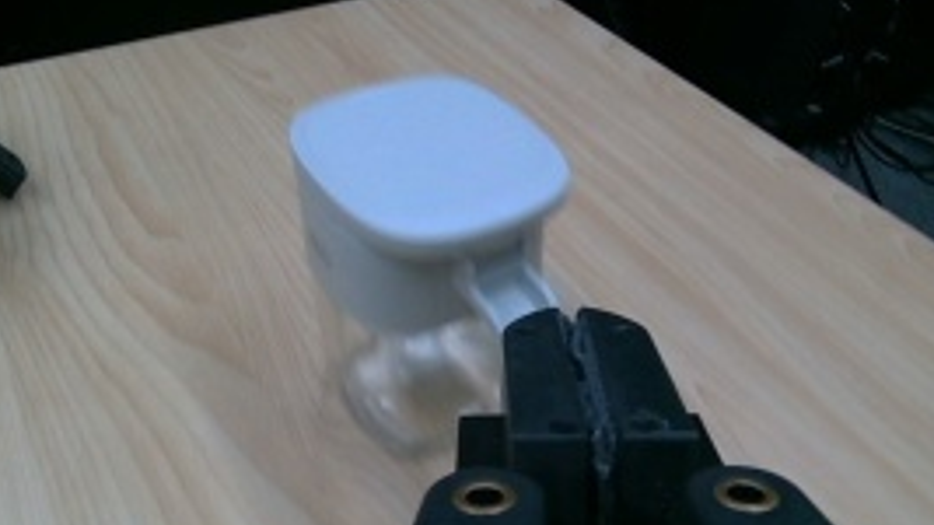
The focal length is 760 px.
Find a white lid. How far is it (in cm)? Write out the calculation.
Location: (432, 162)
Opposite edges: (324, 188), (545, 133)
Size in pixels = sqrt((545 - 324)^2 + (188 - 133)^2) = 228 px
Physical size: about 7.3 cm
Depth = focal length * physical size / size in pixels = 760 * 7.3 / 228 = 24.3 cm
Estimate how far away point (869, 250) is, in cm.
40.2
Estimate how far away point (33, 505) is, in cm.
26.8
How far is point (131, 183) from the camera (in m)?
0.402
